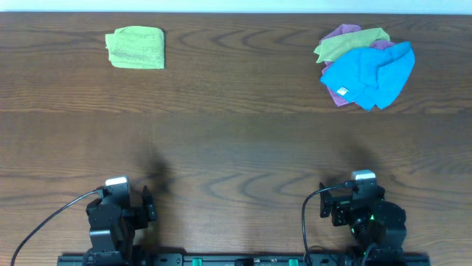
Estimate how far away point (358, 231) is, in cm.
68.8
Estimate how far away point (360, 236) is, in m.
0.667
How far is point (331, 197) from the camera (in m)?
0.725
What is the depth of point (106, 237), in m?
0.569
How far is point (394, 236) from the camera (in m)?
0.579
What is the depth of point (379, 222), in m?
0.596
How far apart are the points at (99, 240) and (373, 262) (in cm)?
49.4
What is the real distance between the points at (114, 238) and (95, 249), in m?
0.036
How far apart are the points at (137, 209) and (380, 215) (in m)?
0.478
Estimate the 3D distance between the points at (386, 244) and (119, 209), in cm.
47.8
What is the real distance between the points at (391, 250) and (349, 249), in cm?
12.2
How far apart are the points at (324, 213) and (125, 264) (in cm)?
42.3
